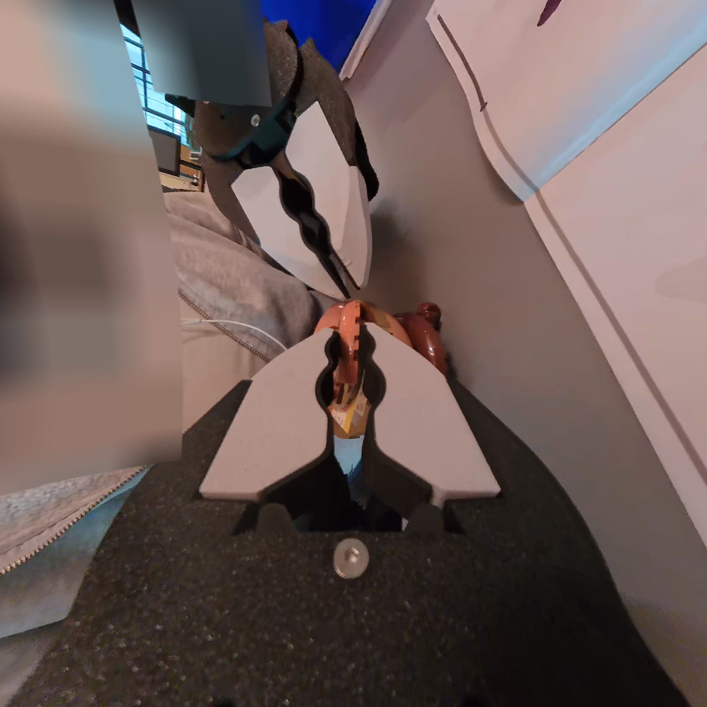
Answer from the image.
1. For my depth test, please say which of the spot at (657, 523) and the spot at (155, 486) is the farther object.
spot at (657, 523)
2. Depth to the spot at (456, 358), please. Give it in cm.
18.5
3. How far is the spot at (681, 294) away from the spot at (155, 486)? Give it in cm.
16.9
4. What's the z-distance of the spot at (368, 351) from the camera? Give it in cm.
11.6
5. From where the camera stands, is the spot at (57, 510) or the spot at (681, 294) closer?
spot at (681, 294)
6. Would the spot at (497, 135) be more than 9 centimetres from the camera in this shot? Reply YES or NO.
YES.
